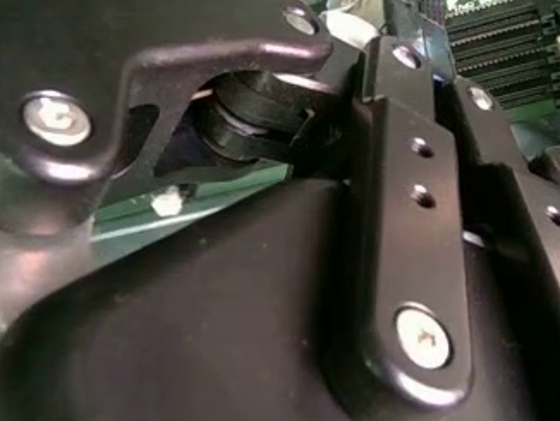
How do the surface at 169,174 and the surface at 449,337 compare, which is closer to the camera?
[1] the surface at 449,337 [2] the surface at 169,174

1

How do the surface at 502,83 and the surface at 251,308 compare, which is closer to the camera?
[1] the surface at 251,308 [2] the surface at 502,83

1

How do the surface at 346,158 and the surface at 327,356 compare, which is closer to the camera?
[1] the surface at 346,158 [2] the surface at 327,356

2

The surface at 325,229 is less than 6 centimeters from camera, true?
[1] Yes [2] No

2

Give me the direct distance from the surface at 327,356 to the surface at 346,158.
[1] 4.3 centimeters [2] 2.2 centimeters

1

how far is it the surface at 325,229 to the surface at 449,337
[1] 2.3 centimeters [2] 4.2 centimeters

1

